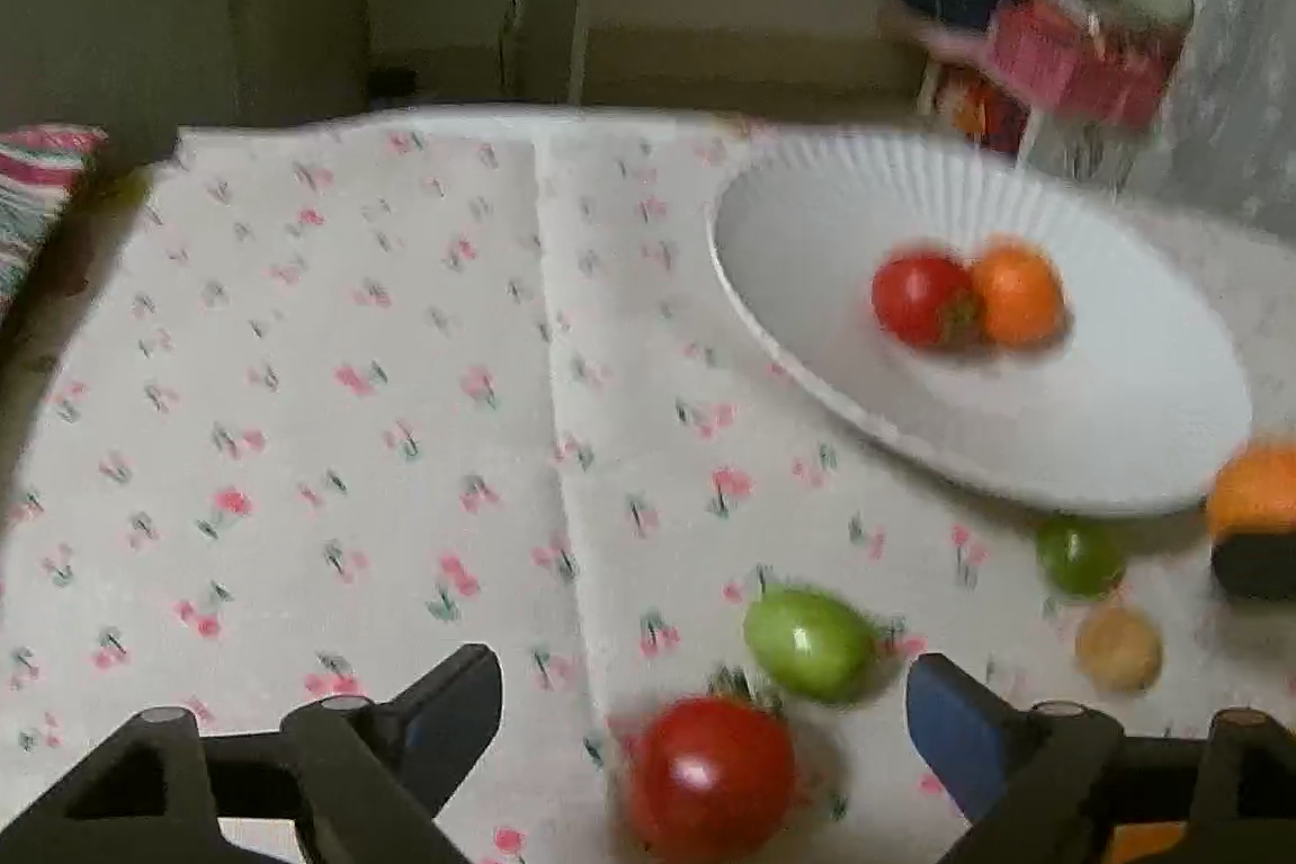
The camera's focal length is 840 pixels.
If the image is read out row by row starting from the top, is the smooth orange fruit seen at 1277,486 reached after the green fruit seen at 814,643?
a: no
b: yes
a

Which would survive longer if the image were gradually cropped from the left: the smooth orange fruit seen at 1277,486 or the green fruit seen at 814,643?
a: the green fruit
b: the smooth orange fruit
b

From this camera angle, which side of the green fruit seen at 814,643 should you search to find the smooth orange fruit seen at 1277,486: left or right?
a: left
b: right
b

